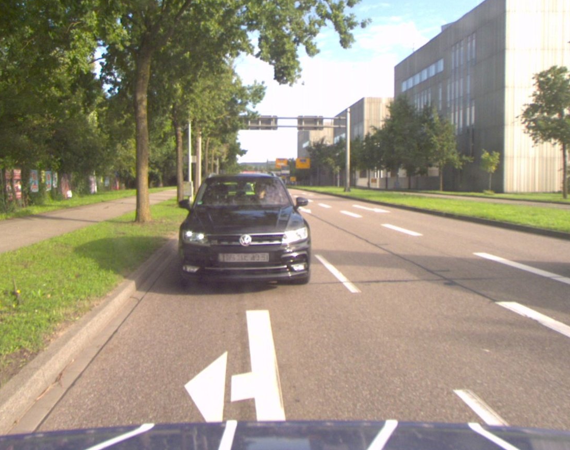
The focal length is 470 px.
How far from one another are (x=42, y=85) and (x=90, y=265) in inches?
497

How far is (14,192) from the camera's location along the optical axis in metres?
17.0

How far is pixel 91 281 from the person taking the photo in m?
6.75

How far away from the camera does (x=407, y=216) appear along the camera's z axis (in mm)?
19720

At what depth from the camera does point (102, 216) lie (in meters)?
17.8

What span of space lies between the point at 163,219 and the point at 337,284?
10.9m

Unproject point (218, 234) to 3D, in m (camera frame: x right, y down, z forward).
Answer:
(-0.86, 0.10, 5.79)

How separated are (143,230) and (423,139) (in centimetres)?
5631

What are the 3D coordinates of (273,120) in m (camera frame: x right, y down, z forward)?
(-1.26, -8.90, 39.38)

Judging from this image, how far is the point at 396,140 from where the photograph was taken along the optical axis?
61738mm

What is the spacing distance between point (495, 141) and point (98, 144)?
160 ft

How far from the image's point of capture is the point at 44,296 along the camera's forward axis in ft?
19.4

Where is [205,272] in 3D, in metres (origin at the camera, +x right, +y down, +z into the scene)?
(-1.04, 0.58, 5.91)

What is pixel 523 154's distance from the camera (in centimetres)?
5589

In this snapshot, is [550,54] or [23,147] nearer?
[23,147]

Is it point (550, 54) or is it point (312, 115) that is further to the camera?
point (550, 54)

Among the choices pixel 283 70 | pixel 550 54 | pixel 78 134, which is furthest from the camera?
pixel 550 54

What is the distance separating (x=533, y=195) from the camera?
45343mm

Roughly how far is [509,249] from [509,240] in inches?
58.9

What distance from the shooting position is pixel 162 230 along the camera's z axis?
13034 mm

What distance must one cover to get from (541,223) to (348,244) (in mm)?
6266

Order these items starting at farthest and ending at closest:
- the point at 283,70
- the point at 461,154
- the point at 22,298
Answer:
the point at 461,154
the point at 283,70
the point at 22,298

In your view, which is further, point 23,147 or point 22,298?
point 23,147
